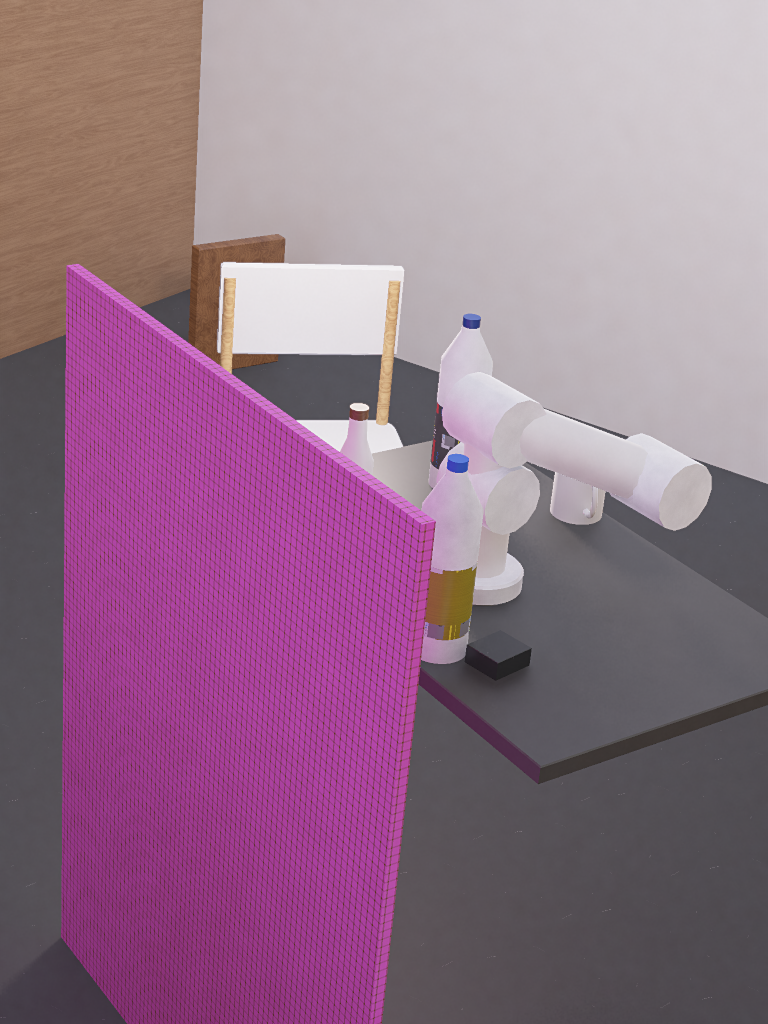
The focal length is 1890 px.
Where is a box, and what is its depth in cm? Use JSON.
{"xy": [498, 655], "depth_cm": 272.4}
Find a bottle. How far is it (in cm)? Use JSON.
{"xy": [452, 563], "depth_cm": 267.5}
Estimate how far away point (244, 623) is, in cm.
261.8
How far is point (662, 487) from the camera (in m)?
2.78
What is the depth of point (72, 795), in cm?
327.6
